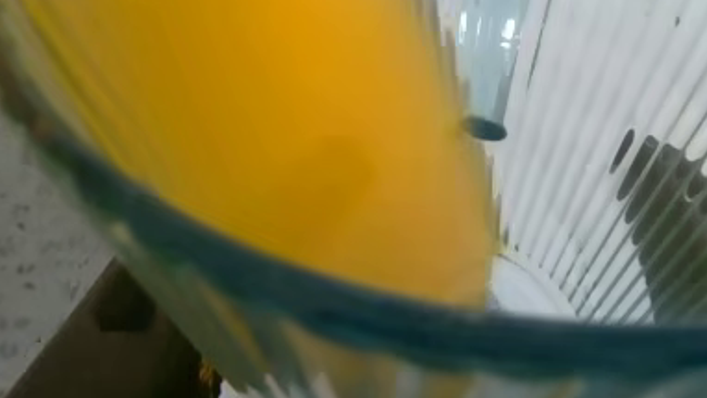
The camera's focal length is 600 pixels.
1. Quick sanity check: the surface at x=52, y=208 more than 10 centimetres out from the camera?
yes
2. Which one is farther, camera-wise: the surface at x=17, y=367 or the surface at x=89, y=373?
the surface at x=17, y=367
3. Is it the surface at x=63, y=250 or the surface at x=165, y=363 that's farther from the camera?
the surface at x=63, y=250
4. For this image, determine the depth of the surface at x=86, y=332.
about 7.9 centimetres
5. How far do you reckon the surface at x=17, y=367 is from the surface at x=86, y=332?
about 11.8 centimetres
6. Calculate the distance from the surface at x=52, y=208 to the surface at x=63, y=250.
about 1.4 centimetres
